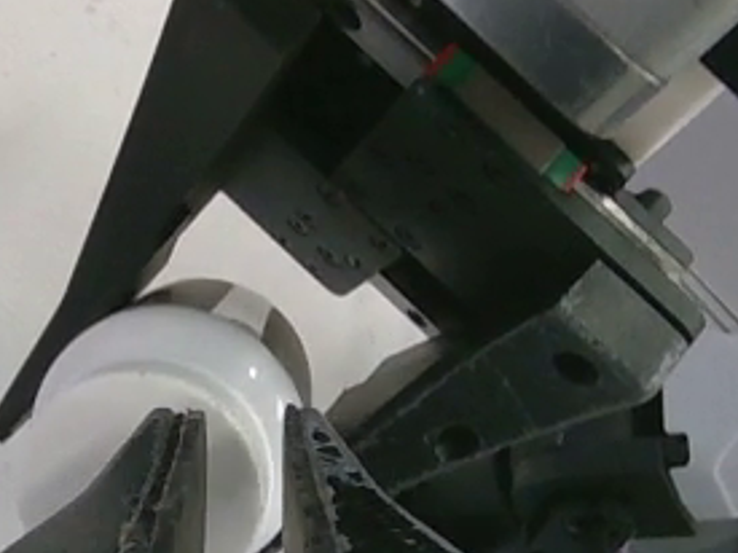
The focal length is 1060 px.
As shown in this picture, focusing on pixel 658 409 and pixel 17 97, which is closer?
pixel 658 409

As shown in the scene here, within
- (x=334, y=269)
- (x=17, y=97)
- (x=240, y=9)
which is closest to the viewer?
(x=240, y=9)

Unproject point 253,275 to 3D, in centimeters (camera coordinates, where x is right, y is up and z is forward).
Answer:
(-5.7, 0.1, 51.5)

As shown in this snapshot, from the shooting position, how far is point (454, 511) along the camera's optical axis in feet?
1.56

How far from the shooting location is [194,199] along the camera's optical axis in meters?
0.20

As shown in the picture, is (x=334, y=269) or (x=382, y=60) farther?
(x=334, y=269)

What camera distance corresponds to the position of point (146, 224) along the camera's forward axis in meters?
0.20

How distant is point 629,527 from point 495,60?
0.30 metres

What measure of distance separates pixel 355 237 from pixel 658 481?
239 mm

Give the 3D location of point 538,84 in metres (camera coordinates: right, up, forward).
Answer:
(0.026, 0.030, 0.171)

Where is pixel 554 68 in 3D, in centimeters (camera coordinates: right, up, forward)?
(2.8, 3.2, 16.8)

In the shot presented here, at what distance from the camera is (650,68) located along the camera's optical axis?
16.1 cm

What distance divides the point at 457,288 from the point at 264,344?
0.132ft

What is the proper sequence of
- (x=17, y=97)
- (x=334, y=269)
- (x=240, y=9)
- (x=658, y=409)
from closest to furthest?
(x=240, y=9) → (x=334, y=269) → (x=658, y=409) → (x=17, y=97)

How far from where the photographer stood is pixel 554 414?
0.20 metres

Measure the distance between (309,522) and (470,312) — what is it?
11.4 cm

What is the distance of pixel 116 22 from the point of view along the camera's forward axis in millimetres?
529

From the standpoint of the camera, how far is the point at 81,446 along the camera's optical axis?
0.17m

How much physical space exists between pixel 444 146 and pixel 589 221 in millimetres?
27

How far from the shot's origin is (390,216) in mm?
200

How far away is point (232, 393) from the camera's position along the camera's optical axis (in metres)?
0.17

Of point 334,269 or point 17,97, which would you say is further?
point 17,97

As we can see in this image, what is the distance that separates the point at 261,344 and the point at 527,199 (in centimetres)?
5.2
